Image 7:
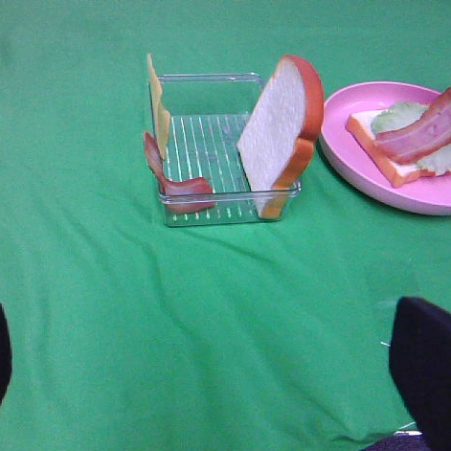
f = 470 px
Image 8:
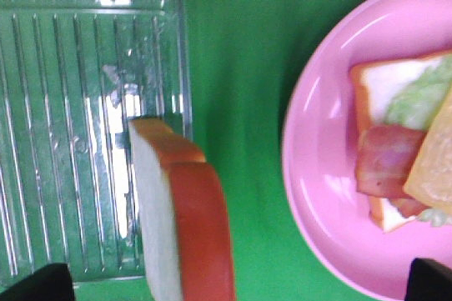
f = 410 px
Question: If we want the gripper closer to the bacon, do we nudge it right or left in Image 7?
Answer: Right

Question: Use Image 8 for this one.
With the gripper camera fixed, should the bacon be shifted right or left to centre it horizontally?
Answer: Left

